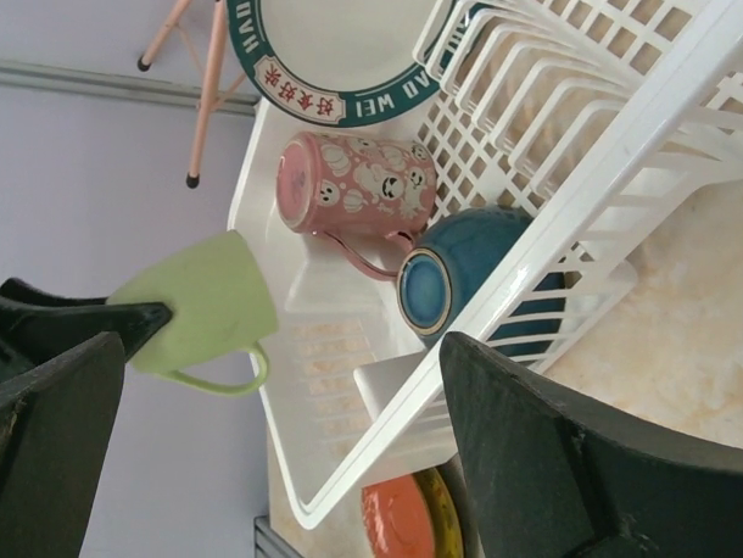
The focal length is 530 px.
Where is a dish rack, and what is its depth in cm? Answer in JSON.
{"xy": [649, 89], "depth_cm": 16.1}
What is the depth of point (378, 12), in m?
0.36
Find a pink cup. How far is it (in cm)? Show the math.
Pixel: (355, 187)
Edge pixels: (277, 199), (430, 214)
Size in the image = sqrt((430 - 277)^2 + (214 - 199)^2) = 154 px
True size ≈ 13.2 cm
Distance = focal length * true size / size in the image = 530 * 13.2 / 154 = 45.4 cm
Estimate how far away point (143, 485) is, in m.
0.83
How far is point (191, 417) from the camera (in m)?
0.87
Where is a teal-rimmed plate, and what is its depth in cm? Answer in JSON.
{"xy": [327, 27], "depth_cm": 37.8}
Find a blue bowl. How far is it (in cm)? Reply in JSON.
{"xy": [465, 244], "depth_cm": 34.8}
